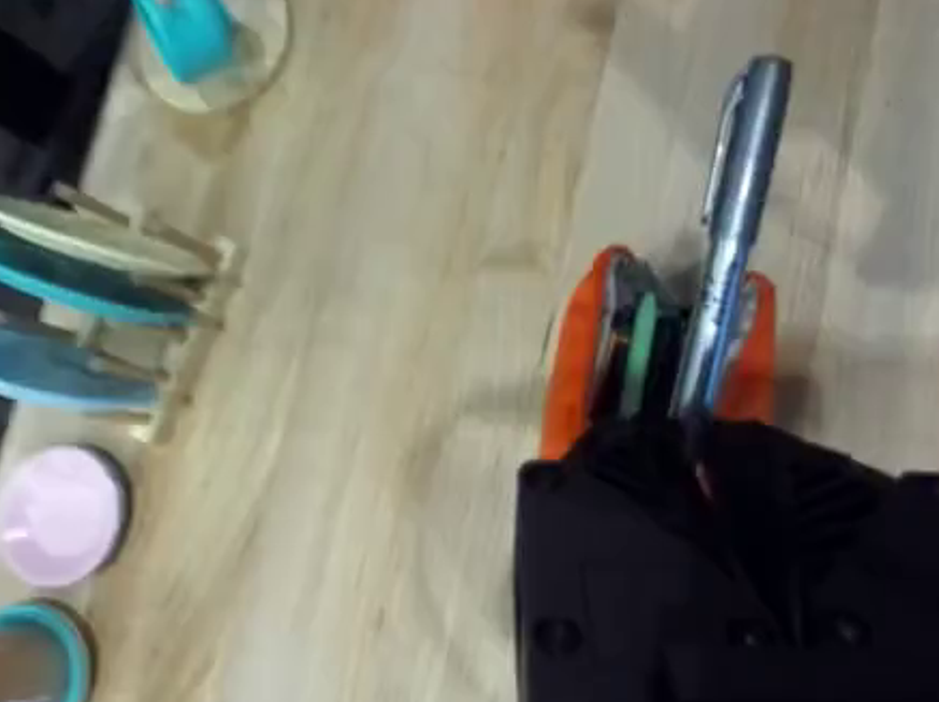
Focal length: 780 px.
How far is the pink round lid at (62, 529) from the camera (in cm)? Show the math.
Real size ≈ 7.7 cm
Edge pixels: (62, 447), (62, 585)
Size in the image = 585 − 447 = 138 px
Depth = focal length × real size / size in the image = 780 × 7.7 / 138 = 43.5 cm
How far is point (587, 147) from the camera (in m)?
0.435
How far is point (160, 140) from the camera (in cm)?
49.0
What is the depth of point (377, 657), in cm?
41.4
